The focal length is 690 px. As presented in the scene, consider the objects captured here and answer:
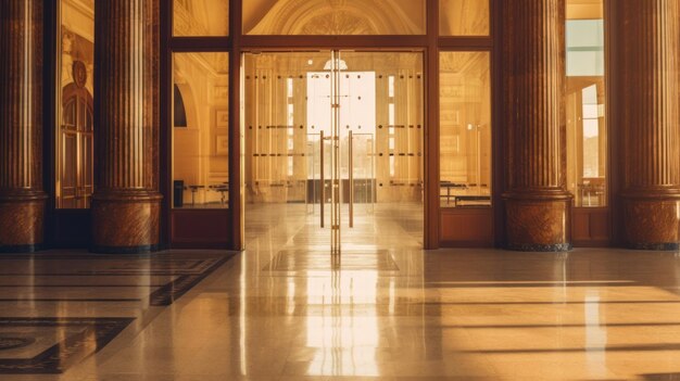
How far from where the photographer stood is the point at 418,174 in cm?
1143

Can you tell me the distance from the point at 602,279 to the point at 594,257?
2.00m

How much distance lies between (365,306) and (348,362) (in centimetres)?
167

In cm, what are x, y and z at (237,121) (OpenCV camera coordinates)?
(-149, -101, 1000)

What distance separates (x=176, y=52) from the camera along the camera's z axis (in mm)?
10125

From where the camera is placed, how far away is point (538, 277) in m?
7.23

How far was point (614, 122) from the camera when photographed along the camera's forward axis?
33.7ft

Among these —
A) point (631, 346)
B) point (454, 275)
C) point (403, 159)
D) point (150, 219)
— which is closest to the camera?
point (631, 346)

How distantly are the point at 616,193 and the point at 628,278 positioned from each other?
343cm

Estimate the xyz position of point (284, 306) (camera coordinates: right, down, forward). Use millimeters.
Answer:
(-453, 941, 5574)

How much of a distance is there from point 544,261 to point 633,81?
3326 mm

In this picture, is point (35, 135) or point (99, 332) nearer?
point (99, 332)

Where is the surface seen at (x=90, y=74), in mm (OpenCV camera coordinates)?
(-3683, -1717, 10172)

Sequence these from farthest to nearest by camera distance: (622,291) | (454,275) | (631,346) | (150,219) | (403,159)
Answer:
1. (403,159)
2. (150,219)
3. (454,275)
4. (622,291)
5. (631,346)

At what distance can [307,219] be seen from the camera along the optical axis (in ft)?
46.5

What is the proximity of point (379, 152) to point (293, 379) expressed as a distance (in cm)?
827

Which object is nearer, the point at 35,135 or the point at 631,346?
the point at 631,346

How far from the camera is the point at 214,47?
1009 cm

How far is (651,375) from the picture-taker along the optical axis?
359cm

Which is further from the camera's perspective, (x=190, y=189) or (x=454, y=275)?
(x=190, y=189)

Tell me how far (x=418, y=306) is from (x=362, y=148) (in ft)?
21.1

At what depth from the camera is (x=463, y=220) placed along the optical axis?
10180mm

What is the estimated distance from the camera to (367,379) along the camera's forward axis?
3561mm
